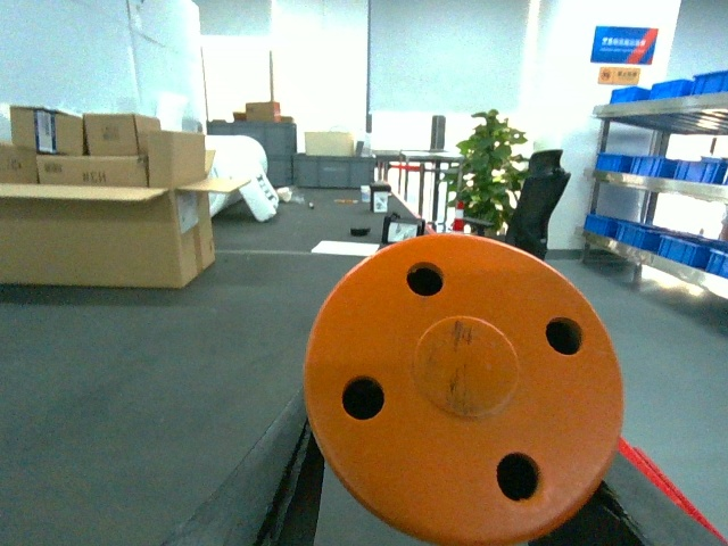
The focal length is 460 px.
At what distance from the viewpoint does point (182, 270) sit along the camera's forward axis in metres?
1.15

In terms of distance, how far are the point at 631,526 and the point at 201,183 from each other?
1.23 m

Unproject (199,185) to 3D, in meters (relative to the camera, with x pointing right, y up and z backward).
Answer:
(-0.430, 0.243, -1.133)

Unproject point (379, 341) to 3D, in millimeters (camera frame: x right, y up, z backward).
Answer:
(1, -9, -68)

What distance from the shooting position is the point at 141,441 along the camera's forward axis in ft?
1.96

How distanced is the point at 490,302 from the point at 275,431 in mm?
40

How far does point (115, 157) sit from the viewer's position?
1083 millimetres

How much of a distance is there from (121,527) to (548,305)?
55.2cm

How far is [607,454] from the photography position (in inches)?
2.55

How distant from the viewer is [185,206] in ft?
3.78

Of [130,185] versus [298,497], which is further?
[130,185]

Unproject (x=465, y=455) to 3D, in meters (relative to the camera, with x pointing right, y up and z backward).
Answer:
(0.013, -0.024, -0.065)

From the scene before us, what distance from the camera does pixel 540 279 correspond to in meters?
0.07

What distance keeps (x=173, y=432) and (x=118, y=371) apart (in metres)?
0.22

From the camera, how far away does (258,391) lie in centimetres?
72.3

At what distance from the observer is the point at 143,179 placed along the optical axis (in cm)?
108.4

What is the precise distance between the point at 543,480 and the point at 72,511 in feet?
1.93

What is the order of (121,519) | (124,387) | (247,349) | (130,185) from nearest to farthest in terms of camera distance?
(121,519) → (124,387) → (247,349) → (130,185)

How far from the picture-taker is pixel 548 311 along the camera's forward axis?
6.8 centimetres

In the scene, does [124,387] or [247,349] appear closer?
[124,387]

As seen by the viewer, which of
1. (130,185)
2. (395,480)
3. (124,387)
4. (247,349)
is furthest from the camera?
(130,185)

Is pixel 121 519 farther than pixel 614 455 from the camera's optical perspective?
Yes
